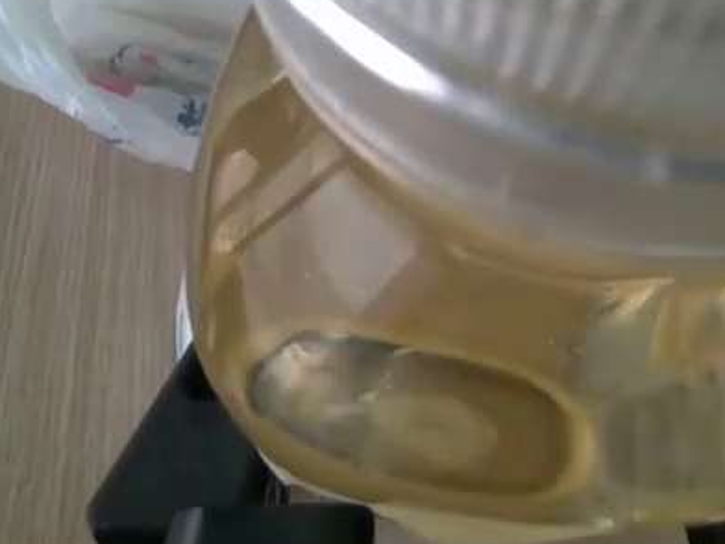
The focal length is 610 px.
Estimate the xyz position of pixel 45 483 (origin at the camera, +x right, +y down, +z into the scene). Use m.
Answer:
(-0.131, 0.088, 0.263)

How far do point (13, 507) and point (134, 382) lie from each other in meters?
0.067

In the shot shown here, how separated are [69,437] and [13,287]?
84 millimetres

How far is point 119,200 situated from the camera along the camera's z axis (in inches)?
13.86

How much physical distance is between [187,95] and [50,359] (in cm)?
19.3

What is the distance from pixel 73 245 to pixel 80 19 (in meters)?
0.161

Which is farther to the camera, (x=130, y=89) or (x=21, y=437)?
(x=130, y=89)

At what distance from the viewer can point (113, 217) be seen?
0.345m

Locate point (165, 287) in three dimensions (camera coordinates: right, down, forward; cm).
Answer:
(-10.3, 0.8, 32.8)

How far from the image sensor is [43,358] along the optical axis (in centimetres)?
29.2

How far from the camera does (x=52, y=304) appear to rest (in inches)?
12.12

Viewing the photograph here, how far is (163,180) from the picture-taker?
1.201 feet

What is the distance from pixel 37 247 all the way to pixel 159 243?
0.195 feet

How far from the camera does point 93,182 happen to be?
1.160ft

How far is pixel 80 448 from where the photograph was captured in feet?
0.898

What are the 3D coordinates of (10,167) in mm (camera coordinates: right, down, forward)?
(-195, -59, 346)

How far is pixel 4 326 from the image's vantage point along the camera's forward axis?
0.296 metres

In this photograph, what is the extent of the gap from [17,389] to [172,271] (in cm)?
9.1

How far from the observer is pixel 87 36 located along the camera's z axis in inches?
15.22
